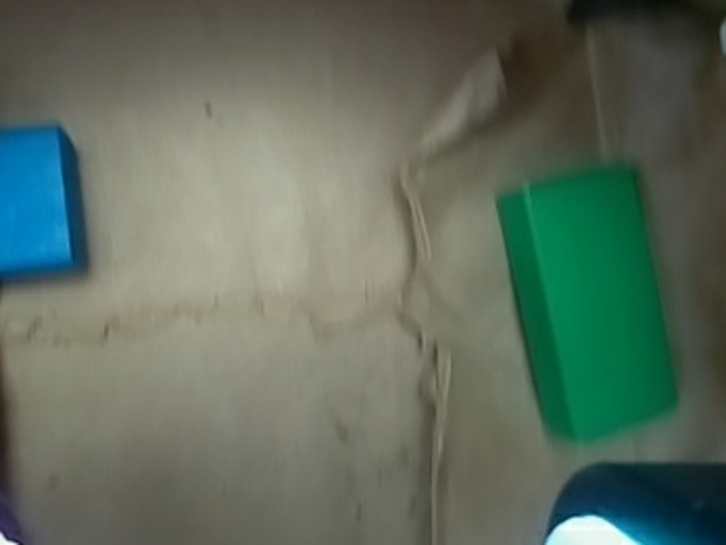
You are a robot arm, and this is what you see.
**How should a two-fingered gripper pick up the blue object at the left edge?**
Centre it in view, then grip two opposite sides

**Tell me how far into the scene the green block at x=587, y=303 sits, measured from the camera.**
17.7 centimetres

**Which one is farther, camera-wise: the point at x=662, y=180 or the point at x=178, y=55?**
the point at x=662, y=180

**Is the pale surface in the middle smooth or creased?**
It is creased, with ragged lines running across it.

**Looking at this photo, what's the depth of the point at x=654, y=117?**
20.3 centimetres

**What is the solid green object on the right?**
A rectangular block

